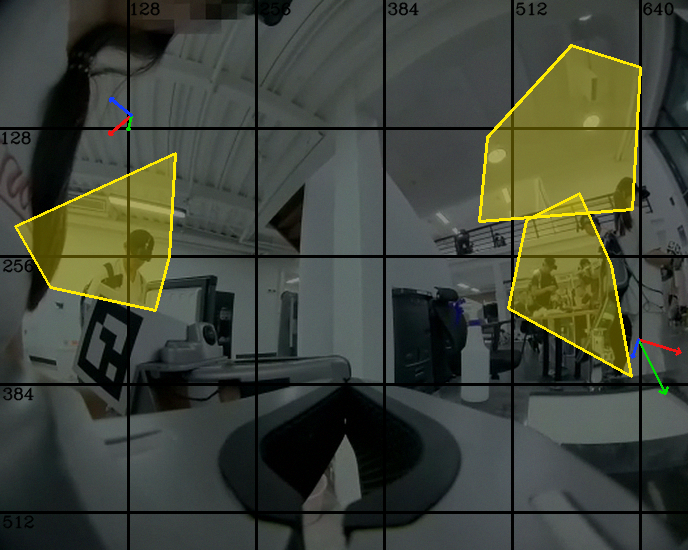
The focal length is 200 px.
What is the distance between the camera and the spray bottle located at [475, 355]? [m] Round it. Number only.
0.4
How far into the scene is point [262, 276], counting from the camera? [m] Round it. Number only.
4.1
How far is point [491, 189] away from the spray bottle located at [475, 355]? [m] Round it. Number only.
6.9
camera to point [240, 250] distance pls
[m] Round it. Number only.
3.8
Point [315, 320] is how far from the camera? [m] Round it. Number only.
1.7
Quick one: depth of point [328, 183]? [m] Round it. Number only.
2.0
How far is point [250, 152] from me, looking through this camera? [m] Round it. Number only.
1.9
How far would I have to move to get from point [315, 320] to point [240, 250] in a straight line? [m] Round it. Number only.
3.0
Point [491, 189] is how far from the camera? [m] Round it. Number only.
5.1
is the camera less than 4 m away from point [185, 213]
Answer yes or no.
yes
